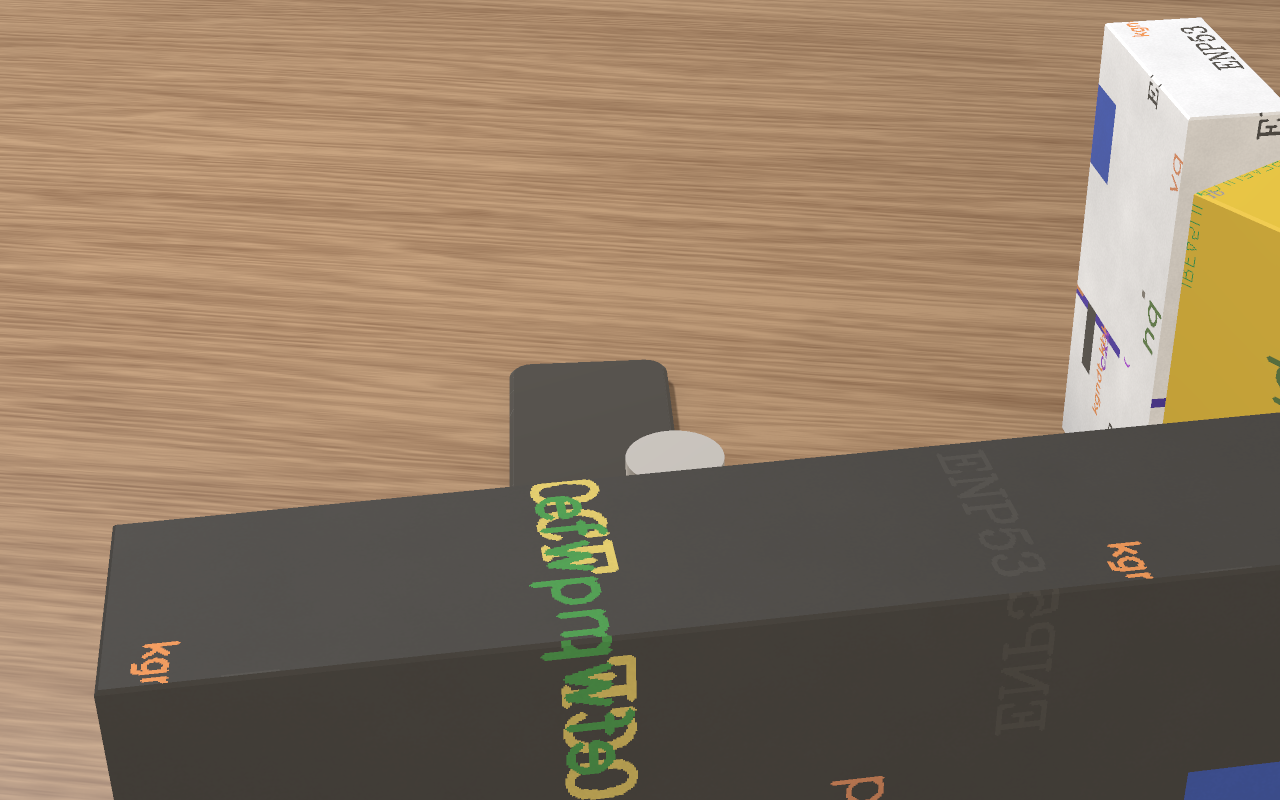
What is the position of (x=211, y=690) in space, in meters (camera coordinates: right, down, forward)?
(-0.083, 0.056, 0.404)

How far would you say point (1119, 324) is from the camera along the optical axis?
78.9cm

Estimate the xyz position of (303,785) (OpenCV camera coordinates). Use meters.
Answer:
(-0.068, 0.078, 0.419)

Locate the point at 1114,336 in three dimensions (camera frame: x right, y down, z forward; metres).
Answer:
(0.181, -0.024, 0.795)

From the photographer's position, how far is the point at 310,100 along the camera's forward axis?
118.3 centimetres

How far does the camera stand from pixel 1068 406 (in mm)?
860

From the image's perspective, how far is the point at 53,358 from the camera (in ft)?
3.068

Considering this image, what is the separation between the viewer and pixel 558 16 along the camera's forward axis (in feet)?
4.235

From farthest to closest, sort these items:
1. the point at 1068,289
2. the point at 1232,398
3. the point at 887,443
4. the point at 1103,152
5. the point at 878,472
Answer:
the point at 1068,289 > the point at 887,443 > the point at 1103,152 > the point at 1232,398 > the point at 878,472

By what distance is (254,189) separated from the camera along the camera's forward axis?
1.083 meters

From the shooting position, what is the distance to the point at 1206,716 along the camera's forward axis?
448 millimetres

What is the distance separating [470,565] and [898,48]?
2.823 ft

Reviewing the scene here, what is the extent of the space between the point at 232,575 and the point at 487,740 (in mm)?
64

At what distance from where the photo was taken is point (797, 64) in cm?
121.8

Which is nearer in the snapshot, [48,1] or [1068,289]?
[1068,289]

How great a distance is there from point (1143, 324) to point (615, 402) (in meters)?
0.229

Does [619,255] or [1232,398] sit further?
[619,255]

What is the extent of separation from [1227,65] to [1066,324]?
22.4 centimetres

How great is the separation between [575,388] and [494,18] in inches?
18.35

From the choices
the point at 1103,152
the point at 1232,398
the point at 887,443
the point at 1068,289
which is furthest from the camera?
the point at 1068,289

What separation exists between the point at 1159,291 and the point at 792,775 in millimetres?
361

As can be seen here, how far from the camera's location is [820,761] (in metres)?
0.437
